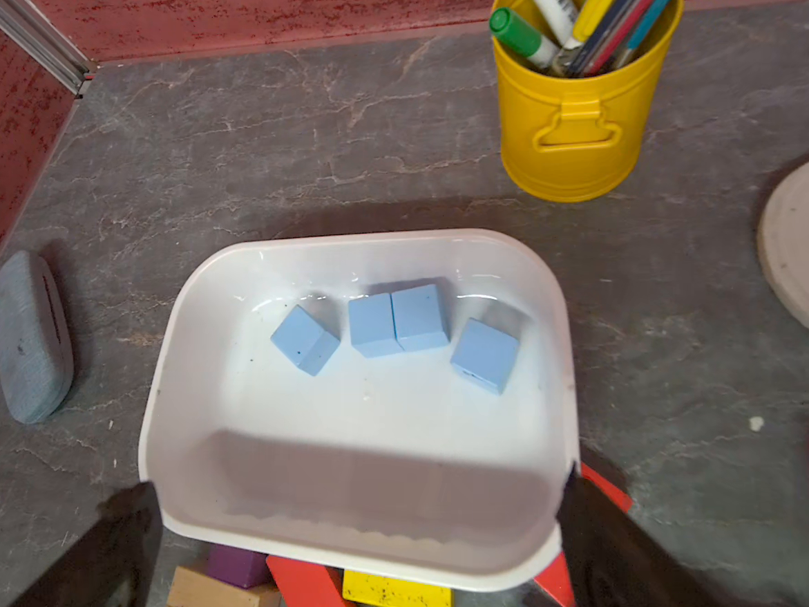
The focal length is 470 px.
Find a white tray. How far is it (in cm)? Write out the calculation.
Location: (369, 467)
Endpoints: (161, 351), (577, 430)
Size in the image = √((577 − 161)² + (430 − 351)²) = 423 px
Physical size ≈ 24.5 cm
Distance = focal length × physical size / size in the image = 470 × 24.5 / 423 = 27.2 cm
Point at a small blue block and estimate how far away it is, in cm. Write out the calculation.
Location: (300, 337)
Endpoints: (282, 323), (327, 360)
Size in the image = √((327 − 282)² + (360 − 323)²) = 58 px
Physical size ≈ 3.9 cm
Distance = focal length × physical size / size in the image = 470 × 3.9 / 58 = 31.6 cm
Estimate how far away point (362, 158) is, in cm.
39.7
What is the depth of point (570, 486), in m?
0.09
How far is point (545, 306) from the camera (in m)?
0.25
